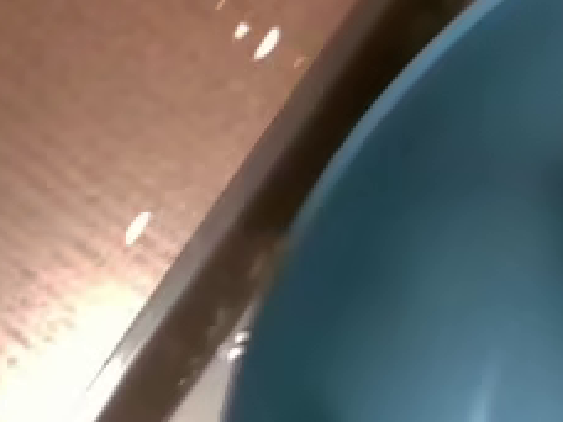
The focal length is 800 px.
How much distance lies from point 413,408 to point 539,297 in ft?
0.108

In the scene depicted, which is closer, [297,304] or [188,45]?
[297,304]

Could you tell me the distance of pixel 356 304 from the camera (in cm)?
13.2

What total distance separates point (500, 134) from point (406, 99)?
0.084ft

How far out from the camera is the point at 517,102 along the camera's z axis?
129 millimetres

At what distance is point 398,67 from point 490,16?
46 millimetres

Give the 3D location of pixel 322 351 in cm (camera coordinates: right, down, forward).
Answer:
(0.7, 2.3, 13.0)

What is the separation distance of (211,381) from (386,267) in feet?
0.165

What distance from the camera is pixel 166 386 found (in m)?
0.164

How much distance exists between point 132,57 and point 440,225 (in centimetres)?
7.1

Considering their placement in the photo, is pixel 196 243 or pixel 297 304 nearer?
pixel 297 304

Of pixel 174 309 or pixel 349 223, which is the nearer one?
pixel 349 223

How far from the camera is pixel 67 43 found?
165mm

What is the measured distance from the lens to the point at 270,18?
16.0 cm

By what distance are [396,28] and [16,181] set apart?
82mm

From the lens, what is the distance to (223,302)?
16.2 centimetres

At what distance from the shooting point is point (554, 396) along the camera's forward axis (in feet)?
0.505

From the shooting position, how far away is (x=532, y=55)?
0.403 feet

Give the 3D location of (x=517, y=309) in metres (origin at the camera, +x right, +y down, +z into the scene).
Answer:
(0.046, 0.019, 0.154)

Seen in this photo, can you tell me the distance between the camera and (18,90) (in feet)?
0.544

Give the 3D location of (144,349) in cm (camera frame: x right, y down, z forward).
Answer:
(-2.8, 2.9, 16.5)
